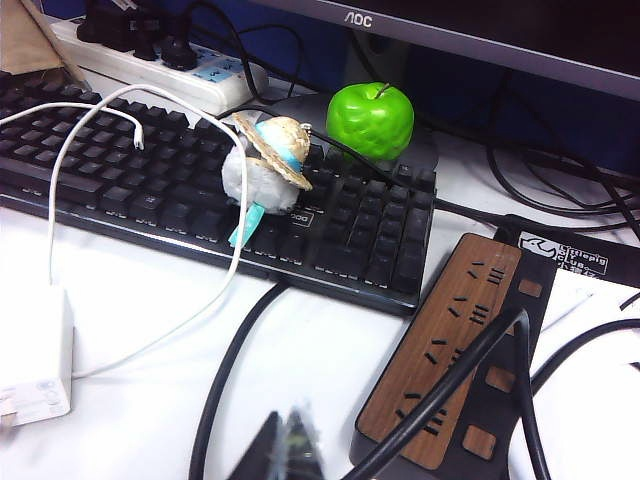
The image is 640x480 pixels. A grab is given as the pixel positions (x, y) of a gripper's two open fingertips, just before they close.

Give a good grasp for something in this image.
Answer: [[64, 128], [116, 139]]

